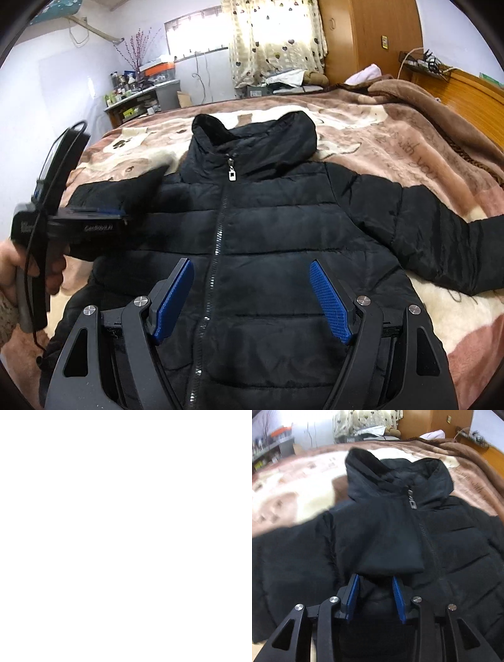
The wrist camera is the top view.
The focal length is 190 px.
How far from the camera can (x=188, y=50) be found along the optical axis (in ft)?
4.683

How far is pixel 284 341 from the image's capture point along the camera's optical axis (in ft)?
0.485

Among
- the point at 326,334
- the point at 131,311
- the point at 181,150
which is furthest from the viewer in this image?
the point at 181,150

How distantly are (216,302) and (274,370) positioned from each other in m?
0.097

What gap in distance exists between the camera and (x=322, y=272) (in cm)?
9.7

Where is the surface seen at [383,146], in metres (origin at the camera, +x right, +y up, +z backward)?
(0.371, 0.183, -0.436)

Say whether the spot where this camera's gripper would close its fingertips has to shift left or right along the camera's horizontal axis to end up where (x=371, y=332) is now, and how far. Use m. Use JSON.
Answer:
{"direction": "right", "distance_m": 0.043}

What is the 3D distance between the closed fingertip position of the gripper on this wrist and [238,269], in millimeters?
100

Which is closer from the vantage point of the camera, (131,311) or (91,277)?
(131,311)

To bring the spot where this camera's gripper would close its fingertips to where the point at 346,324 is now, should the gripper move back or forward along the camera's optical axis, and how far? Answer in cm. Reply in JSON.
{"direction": "back", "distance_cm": 6.7}

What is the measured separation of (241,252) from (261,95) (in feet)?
5.234

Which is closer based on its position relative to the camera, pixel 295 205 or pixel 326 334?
pixel 326 334

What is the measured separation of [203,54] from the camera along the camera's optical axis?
1.447 meters

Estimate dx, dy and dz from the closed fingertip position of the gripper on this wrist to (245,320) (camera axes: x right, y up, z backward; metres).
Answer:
(-0.008, -0.072, -0.045)

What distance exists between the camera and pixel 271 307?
0.179 metres

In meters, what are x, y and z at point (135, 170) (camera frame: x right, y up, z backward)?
(-0.364, 0.129, -0.522)

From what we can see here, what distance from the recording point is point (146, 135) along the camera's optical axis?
796 millimetres

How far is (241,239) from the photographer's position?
255 mm

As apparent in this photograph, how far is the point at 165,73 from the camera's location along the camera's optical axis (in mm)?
1456

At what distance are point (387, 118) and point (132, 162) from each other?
90.5 cm

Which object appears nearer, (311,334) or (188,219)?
(311,334)

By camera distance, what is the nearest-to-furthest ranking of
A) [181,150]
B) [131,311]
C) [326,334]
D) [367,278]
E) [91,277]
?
[131,311] → [326,334] → [367,278] → [91,277] → [181,150]

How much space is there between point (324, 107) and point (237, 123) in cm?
41.4

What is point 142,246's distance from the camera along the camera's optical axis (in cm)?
25.5

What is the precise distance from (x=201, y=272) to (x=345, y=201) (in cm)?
22.7

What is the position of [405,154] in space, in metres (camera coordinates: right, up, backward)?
(0.408, 0.153, -0.385)

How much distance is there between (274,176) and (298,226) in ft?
0.391
